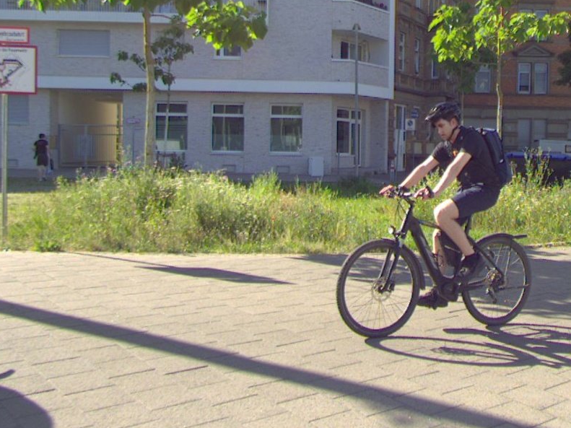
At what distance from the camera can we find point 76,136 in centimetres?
3650

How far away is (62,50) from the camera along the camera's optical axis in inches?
1369

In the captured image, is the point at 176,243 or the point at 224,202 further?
the point at 224,202

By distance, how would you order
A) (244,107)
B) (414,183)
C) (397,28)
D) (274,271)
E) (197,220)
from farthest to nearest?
(397,28)
(244,107)
(197,220)
(274,271)
(414,183)

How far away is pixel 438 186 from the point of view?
17.0 feet

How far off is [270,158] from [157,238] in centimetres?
2533

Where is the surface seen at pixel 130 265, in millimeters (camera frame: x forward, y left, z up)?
(7816, 1610, -503)

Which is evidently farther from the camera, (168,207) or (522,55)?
(522,55)

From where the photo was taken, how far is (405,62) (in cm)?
3909

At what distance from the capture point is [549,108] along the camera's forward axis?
4774 cm

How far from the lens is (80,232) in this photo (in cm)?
932

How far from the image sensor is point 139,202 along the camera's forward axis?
11.0 m

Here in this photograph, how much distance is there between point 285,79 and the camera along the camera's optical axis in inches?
1331

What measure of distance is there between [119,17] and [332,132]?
11.1 m

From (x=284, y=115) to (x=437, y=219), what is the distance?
97.4 feet

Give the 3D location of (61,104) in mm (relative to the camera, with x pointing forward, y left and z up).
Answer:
(36898, 11082, 5307)

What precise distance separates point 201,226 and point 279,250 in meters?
1.50

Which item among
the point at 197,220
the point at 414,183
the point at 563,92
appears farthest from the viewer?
the point at 563,92

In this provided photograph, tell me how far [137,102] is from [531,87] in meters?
27.5

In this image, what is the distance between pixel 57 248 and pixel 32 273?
1.72 m

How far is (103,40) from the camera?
1363 inches

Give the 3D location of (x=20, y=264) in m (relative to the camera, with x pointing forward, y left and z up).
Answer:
(7.71, 2.68, -0.48)

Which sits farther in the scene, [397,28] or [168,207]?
[397,28]
